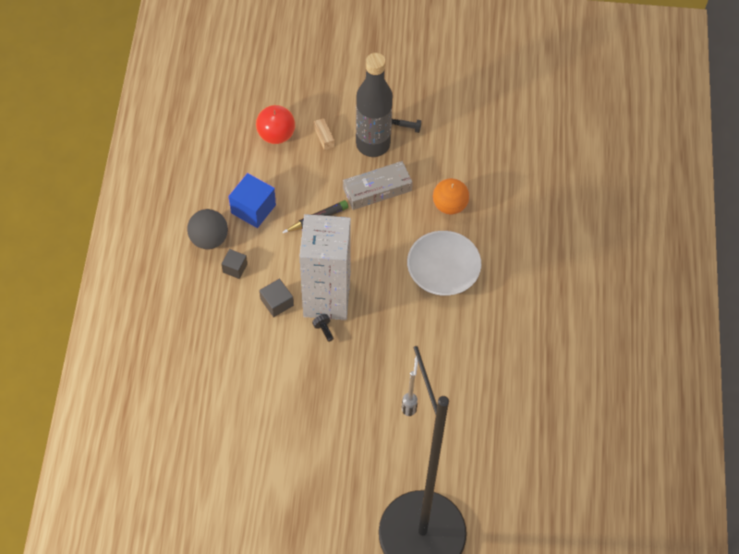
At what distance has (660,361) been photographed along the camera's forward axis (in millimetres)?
2162

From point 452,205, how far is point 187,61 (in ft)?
1.845

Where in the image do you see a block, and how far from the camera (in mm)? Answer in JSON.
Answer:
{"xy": [234, 263], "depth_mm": 2199}

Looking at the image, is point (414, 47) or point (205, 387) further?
point (414, 47)

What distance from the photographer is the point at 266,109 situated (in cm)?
231.3

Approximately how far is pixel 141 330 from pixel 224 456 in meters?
0.256

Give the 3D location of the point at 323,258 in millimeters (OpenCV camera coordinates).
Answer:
(-68, -28, 2014)

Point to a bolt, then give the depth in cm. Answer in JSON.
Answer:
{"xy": [322, 325], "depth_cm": 216.3}

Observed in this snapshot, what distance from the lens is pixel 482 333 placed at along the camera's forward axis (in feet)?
7.154

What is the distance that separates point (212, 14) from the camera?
248.0 cm

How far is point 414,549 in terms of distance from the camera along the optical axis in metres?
1.996

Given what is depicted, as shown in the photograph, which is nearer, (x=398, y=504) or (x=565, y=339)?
(x=398, y=504)

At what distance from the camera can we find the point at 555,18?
97.89 inches

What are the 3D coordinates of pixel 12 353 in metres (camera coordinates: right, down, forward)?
(-0.787, 0.168, 3.003)

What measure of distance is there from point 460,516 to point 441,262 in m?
0.436

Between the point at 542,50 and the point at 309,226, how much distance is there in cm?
66.5

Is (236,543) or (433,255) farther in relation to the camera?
(433,255)

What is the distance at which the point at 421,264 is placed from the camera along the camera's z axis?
2.232 metres

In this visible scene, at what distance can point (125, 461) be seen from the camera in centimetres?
206.9
